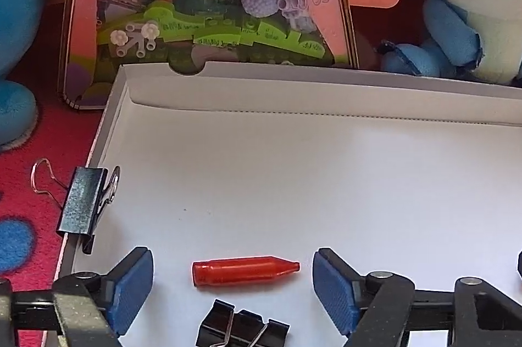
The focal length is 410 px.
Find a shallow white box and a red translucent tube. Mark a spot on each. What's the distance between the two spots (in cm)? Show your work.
Shallow white box: pixel (425, 180), depth ≈ 21.2 cm
Red translucent tube: pixel (254, 269), depth ≈ 16.8 cm
Offset across the image ≈ 10.4 cm
Depth offset = 21.2 − 16.8 = 4.4 cm
Straight-line distance = √(offset across the image² + depth offset²) = √(10.4² + 4.4²) = 11.3 cm
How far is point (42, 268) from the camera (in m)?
0.17
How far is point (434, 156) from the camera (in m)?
0.22
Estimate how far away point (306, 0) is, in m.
0.20
